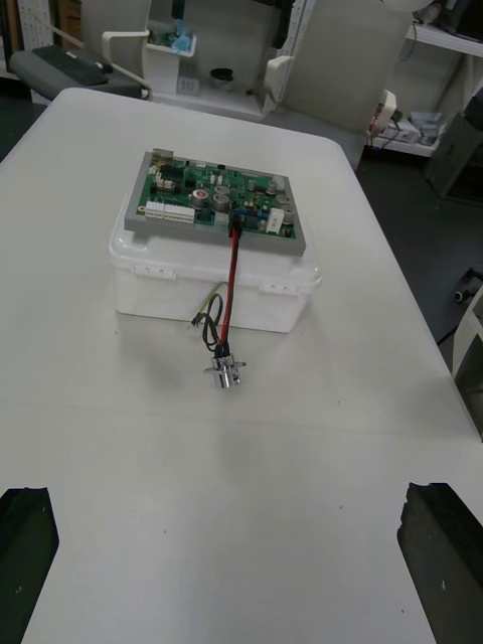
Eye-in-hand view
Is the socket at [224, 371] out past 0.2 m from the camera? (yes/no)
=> Yes
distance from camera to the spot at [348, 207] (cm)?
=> 85.2 cm
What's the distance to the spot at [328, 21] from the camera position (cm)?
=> 164.2 cm
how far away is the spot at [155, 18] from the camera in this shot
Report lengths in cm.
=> 222.7 cm
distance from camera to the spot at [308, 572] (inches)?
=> 13.7 in
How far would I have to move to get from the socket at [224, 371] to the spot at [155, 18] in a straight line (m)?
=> 2.599 m
